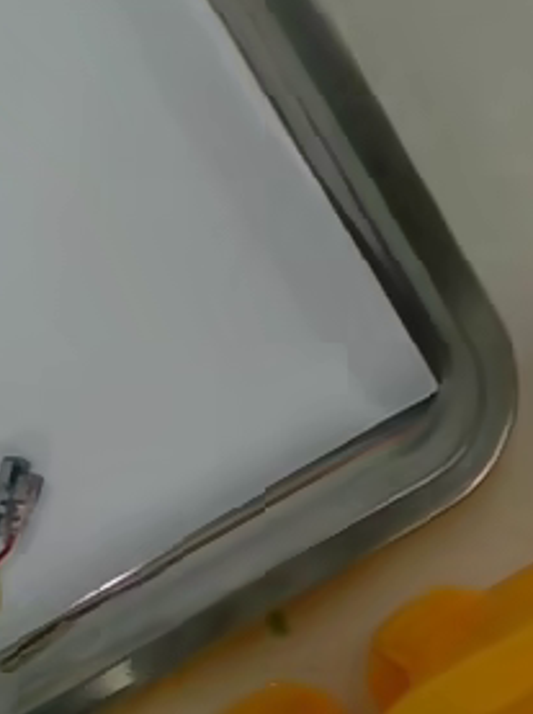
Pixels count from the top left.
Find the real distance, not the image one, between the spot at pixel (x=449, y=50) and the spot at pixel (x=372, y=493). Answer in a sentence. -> The spot at pixel (x=372, y=493) lies at a distance from the spot at pixel (x=449, y=50) of about 131 mm.
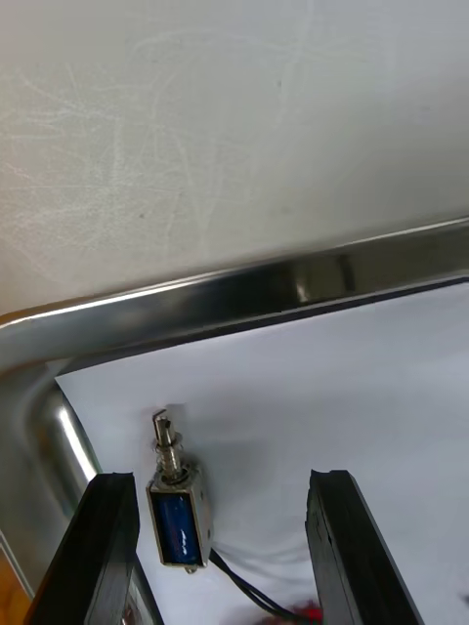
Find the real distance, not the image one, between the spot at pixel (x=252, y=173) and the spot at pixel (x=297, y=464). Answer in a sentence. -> The spot at pixel (x=297, y=464) lies at a distance from the spot at pixel (x=252, y=173) of about 95 mm.
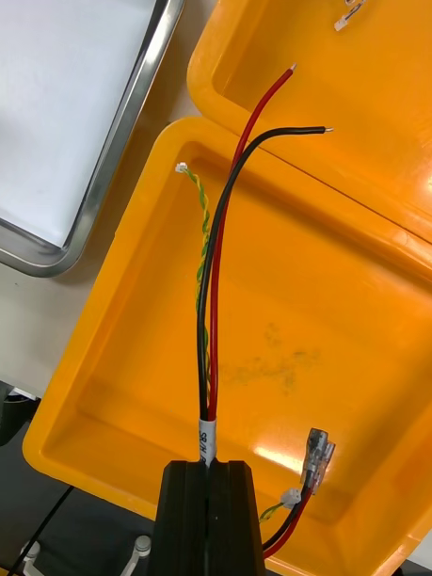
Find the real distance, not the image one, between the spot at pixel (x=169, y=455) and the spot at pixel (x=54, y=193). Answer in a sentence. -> The spot at pixel (x=54, y=193) lies at a distance from the spot at pixel (x=169, y=455) of about 269 mm.
